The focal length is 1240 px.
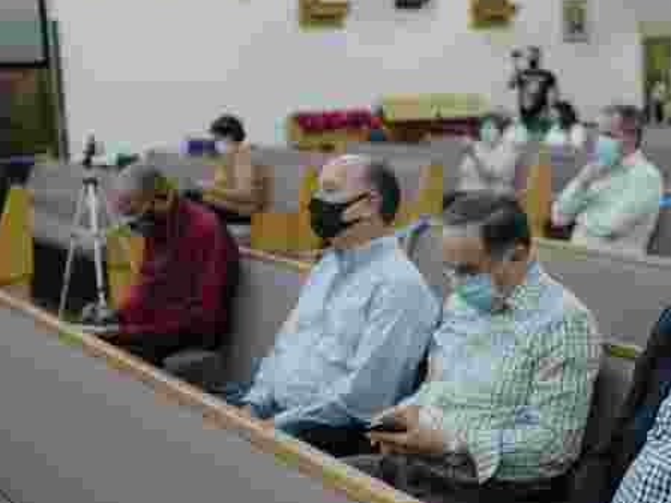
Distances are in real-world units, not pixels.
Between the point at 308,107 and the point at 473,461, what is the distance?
11.3 m

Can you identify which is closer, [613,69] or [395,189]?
[395,189]

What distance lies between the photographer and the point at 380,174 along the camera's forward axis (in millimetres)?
3269

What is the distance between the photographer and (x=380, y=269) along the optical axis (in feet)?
10.4

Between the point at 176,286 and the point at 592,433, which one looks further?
the point at 176,286

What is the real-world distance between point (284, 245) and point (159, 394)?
556 cm

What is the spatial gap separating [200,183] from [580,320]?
6.28 meters

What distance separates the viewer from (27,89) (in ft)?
37.6

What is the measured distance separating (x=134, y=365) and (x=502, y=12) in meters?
13.0

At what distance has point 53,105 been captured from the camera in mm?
11616

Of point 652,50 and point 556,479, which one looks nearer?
point 556,479

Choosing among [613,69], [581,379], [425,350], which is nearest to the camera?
[581,379]

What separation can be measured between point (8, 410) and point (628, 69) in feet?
46.9

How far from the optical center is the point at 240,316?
4109 millimetres

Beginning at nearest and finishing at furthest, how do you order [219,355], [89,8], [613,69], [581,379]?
[581,379] < [219,355] < [89,8] < [613,69]

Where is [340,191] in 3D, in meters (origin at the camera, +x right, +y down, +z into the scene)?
(0.01, -0.15, 3.21)

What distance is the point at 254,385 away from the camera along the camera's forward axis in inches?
139

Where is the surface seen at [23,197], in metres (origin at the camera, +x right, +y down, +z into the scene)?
(-1.77, -0.30, 7.39)

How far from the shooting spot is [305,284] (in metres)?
3.59

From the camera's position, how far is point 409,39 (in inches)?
560

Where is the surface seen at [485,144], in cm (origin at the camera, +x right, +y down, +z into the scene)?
(105, -74, 868)

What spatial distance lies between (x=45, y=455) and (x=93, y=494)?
374mm

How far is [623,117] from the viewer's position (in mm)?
5279
